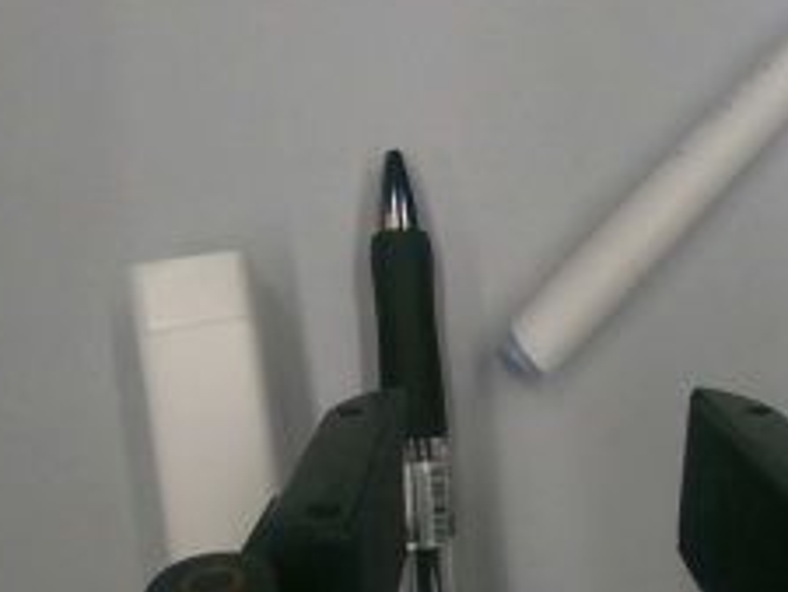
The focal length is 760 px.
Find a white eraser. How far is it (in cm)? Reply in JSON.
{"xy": [197, 390], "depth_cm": 12.5}
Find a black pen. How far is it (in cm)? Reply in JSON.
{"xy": [411, 331], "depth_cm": 14.0}
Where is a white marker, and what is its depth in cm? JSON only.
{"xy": [705, 152], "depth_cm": 14.7}
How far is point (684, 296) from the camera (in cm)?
15.6
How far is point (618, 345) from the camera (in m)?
0.154
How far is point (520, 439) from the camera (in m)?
0.151
